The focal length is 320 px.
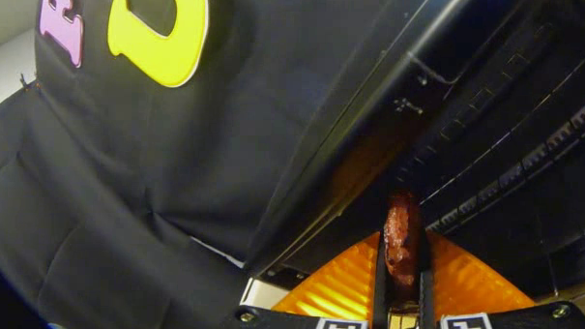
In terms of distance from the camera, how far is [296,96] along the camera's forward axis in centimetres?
50.6

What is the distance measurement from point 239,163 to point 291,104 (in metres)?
0.207

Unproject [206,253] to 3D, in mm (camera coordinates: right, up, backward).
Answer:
(-266, -295, -862)

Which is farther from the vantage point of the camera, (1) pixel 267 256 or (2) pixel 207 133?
(2) pixel 207 133

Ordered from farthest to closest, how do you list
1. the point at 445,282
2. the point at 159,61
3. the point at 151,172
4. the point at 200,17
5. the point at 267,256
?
the point at 151,172 > the point at 159,61 > the point at 200,17 > the point at 267,256 > the point at 445,282

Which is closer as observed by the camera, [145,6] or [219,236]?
[145,6]

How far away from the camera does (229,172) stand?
67.9 cm

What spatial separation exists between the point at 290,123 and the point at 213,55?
196 mm

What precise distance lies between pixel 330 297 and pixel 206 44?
0.517m

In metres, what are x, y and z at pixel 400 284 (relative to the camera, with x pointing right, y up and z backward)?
(0.035, -0.052, -0.104)

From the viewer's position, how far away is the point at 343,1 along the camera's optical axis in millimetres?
365

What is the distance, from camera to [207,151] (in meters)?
0.665

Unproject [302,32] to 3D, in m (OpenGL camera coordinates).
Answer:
(0.005, 0.217, -0.422)

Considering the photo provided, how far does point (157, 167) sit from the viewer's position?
30.09 inches

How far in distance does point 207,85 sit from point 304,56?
0.700 ft

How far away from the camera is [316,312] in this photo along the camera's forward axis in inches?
3.58

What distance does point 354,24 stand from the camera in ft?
1.253

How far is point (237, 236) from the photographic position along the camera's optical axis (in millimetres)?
792

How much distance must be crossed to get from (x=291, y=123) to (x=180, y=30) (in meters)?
0.279

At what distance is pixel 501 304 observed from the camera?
0.241 ft

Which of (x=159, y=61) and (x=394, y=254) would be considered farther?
(x=159, y=61)

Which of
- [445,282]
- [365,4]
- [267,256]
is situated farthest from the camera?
[365,4]

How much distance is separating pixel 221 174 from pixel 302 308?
0.618m
